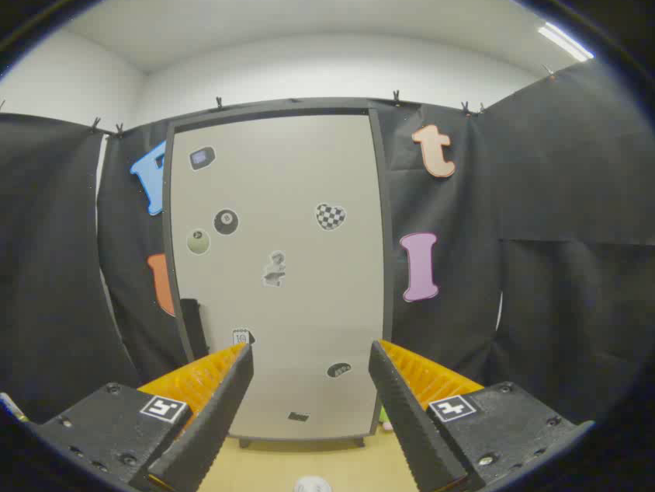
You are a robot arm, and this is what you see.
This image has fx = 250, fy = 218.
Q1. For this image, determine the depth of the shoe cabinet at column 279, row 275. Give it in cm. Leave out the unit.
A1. 39

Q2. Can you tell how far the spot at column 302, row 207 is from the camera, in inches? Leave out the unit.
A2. 15

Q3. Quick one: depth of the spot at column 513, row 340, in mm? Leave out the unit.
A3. 702

